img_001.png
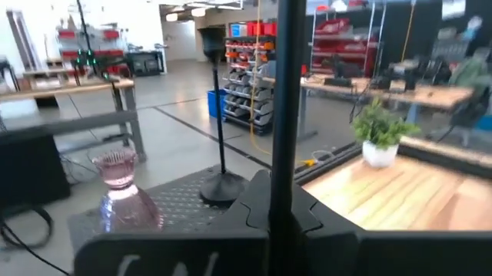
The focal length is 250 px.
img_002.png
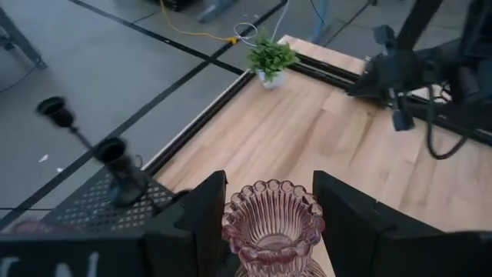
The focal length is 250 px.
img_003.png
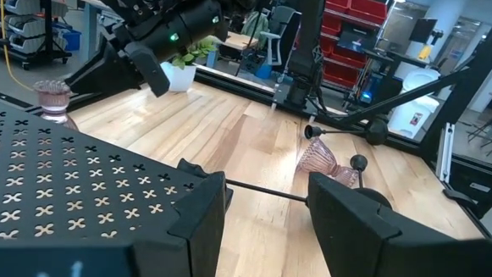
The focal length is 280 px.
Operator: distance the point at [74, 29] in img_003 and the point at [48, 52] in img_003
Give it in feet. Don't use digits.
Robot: Two feet
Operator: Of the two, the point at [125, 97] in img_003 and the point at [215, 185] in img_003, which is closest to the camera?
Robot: The point at [215, 185] in img_003
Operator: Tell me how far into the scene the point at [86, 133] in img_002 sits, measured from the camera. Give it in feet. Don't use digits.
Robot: Six feet
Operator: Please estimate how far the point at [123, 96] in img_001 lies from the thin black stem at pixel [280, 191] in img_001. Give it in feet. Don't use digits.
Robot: Nine feet
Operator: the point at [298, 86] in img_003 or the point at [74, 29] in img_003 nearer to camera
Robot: The point at [298, 86] in img_003
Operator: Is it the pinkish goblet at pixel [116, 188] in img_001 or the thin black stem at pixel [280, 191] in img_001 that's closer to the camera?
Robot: The thin black stem
